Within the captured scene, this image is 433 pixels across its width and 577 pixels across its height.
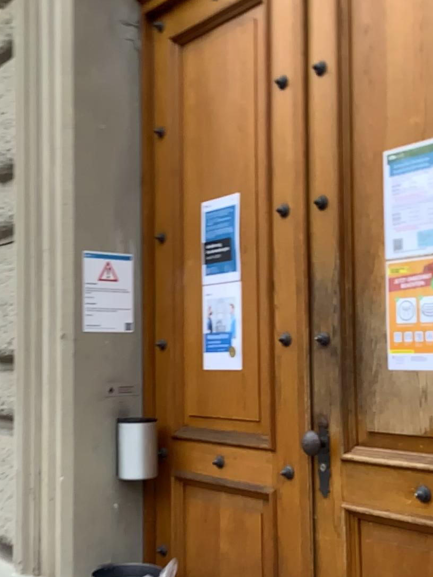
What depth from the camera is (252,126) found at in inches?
108

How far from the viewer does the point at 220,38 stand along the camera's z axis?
2946 millimetres

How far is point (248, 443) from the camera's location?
2721 millimetres

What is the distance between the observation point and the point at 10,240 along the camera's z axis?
3436mm

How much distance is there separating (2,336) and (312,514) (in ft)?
5.37

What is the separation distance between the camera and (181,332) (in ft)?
9.96

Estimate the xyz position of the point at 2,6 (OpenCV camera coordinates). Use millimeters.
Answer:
(-975, -1285, 3849)

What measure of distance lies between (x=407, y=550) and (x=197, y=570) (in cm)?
96

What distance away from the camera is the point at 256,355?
2704mm

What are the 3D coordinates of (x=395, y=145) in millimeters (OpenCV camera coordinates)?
(487, -388, 2281)

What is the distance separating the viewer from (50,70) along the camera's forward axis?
10.2ft

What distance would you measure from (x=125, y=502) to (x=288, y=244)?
1176 millimetres

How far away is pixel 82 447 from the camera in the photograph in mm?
3016

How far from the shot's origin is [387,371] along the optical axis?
2300 millimetres

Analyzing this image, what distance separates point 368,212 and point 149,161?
42.5 inches

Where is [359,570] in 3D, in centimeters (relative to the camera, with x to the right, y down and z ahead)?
(40, 79, 234)
